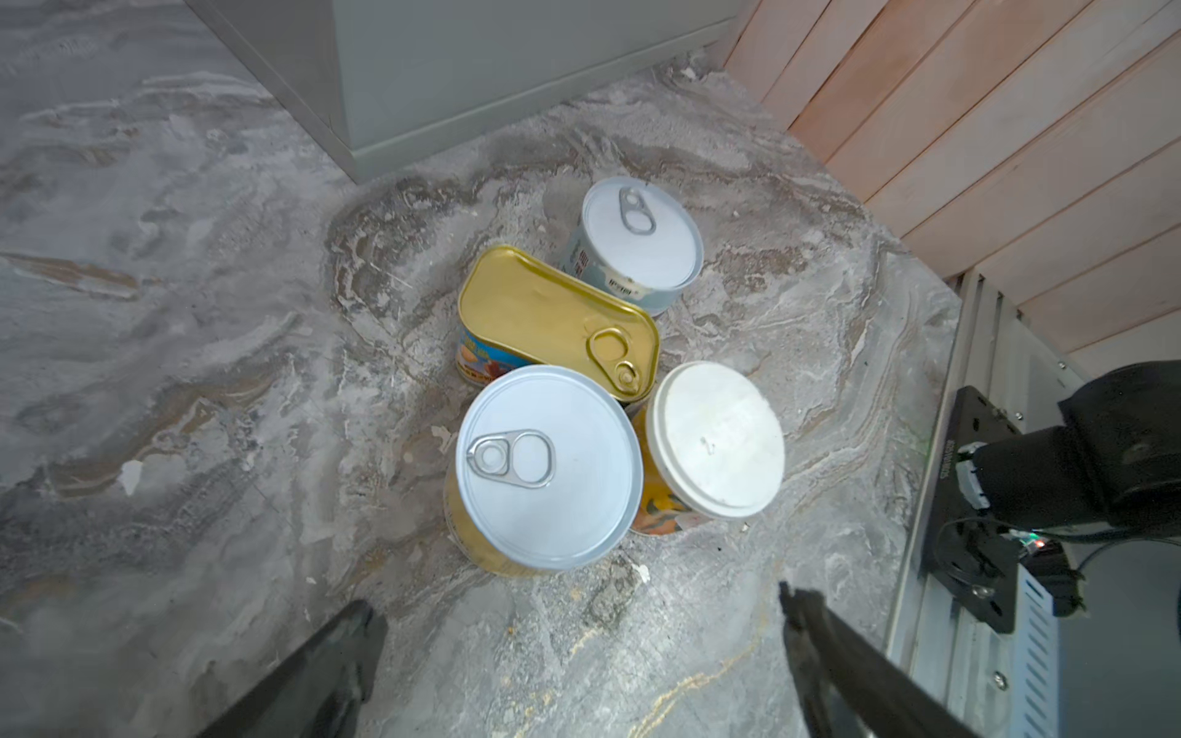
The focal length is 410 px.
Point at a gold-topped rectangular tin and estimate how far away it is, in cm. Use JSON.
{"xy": [535, 316], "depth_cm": 20.1}
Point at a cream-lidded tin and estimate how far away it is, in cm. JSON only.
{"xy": [637, 249], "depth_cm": 22.7}
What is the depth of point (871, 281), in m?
0.418
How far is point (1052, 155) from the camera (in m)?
0.431
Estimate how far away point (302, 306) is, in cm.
21.2
